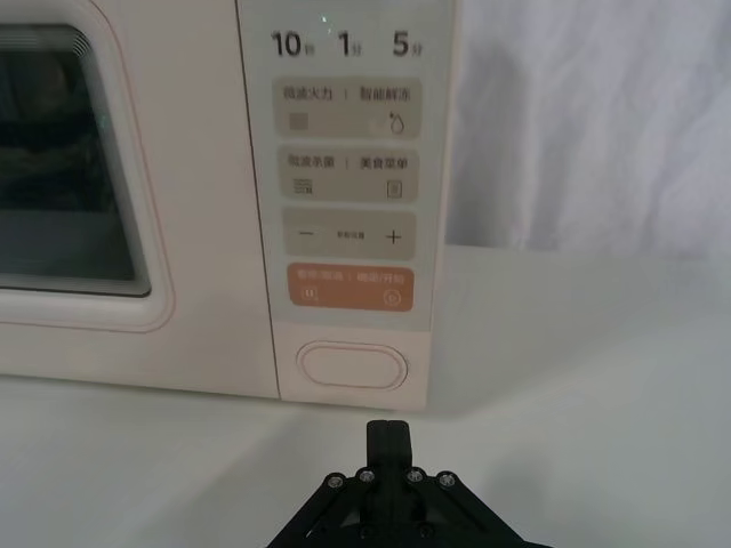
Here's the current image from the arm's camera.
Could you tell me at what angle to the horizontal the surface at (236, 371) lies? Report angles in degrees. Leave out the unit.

89

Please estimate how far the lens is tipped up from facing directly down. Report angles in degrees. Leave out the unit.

62

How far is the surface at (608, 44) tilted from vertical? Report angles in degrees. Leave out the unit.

1

